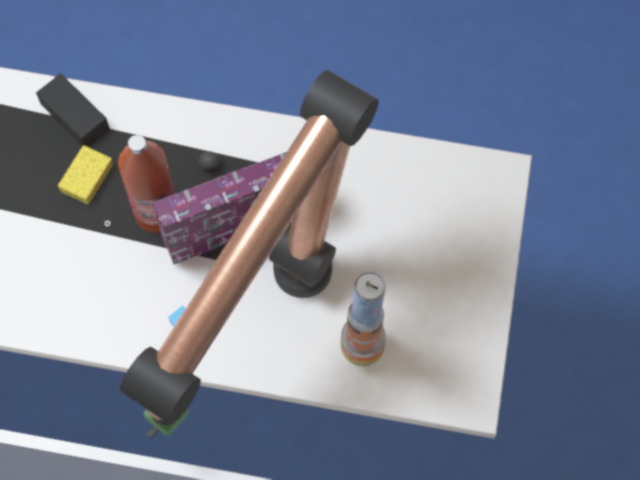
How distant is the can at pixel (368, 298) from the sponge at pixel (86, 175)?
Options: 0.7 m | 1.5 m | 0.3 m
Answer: 0.7 m
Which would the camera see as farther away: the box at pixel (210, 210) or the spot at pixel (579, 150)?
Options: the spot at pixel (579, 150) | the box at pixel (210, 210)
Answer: the spot at pixel (579, 150)
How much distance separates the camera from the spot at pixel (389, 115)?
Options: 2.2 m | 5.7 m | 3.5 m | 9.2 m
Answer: 3.5 m
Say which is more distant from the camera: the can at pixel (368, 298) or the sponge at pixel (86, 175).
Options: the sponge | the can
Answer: the sponge
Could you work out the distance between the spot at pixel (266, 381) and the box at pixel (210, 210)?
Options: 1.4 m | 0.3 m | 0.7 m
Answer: 0.3 m
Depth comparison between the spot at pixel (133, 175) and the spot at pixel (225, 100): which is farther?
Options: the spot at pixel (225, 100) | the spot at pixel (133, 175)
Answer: the spot at pixel (225, 100)
